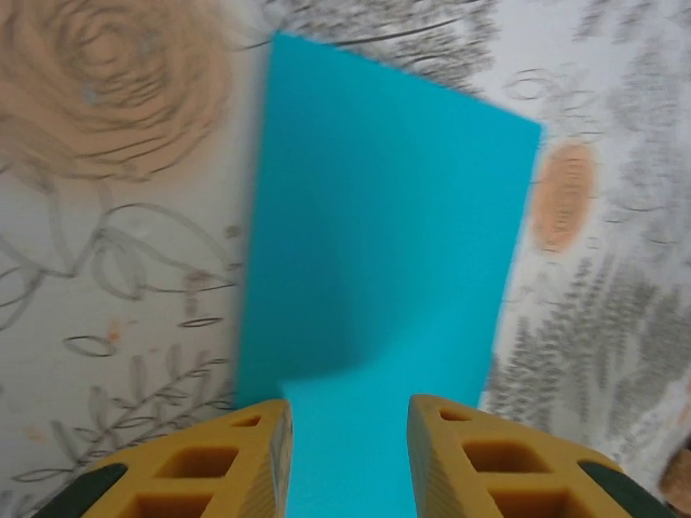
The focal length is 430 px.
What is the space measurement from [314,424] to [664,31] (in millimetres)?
193

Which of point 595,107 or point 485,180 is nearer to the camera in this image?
point 485,180

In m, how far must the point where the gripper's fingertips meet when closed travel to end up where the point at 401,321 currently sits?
0.032

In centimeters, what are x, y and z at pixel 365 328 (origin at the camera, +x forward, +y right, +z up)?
(10.9, 0.6, -1.8)

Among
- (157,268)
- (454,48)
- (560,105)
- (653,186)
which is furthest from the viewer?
(653,186)

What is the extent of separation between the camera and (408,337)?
0.393ft

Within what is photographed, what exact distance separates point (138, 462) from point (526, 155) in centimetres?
12.7

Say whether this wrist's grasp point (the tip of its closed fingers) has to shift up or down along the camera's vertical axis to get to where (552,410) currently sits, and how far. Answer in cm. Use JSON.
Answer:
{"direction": "down", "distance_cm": 3.6}

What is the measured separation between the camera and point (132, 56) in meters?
0.065

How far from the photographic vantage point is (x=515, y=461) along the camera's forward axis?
0.071m

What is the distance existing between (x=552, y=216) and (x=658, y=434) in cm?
29.8

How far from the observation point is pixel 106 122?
0.214ft

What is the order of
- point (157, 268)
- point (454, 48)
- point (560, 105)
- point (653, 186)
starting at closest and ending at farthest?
point (157, 268)
point (454, 48)
point (560, 105)
point (653, 186)

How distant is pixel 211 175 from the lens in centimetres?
7.7

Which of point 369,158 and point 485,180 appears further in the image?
point 485,180

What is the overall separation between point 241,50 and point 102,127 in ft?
0.088

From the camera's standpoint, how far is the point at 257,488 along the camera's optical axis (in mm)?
66

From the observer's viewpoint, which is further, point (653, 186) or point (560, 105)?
point (653, 186)

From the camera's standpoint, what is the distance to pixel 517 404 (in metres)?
0.174

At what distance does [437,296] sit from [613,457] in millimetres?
250

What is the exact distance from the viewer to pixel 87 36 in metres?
0.061

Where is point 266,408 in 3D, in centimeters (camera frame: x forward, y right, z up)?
(8.4, -1.5, -3.0)

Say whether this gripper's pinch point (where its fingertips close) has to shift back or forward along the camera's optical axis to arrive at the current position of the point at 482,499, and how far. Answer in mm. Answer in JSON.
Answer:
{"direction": "back", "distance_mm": 39}

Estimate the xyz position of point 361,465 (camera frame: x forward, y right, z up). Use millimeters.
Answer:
(123, 6, -60)

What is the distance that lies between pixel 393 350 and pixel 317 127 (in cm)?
6.4

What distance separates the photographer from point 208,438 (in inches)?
2.85

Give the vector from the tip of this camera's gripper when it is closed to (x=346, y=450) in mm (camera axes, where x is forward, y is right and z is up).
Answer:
(24, 0, -18)
